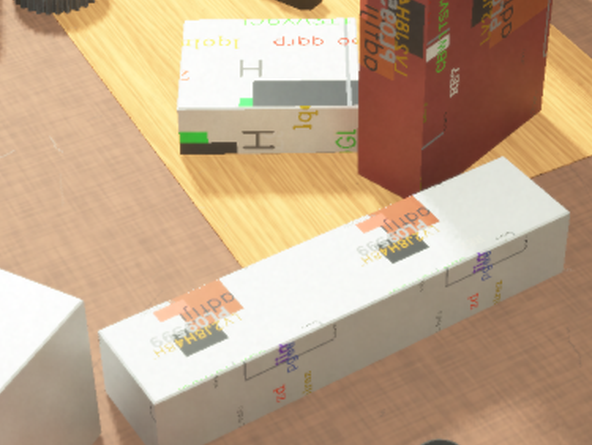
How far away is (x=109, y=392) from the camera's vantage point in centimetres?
62.4

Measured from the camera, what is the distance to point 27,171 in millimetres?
734

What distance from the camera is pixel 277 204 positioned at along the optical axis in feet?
2.338

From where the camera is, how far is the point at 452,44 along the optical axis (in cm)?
66.7

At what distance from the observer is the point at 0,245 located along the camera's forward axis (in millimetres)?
696

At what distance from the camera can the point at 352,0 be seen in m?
0.836

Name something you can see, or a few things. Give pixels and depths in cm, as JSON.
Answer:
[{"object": "box", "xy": [329, 306], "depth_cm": 61.4}]
